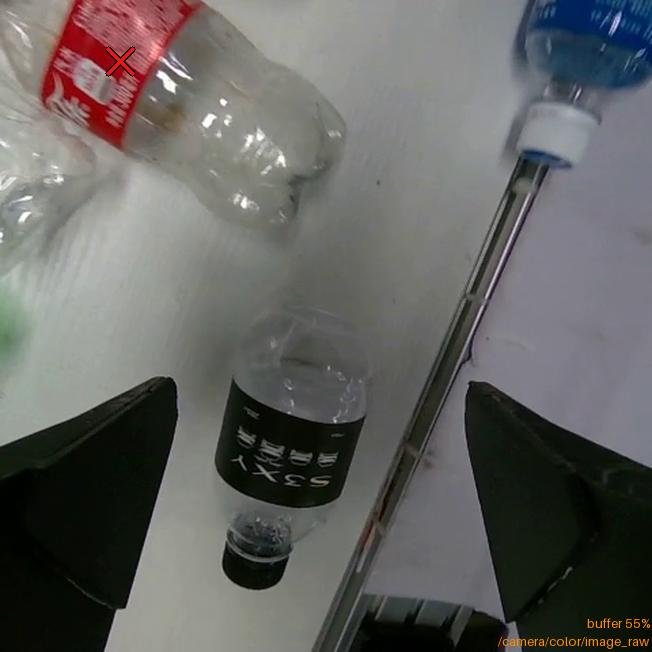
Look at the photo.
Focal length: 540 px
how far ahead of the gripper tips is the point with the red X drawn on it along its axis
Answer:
3.7 in.
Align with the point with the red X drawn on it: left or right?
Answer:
Left.
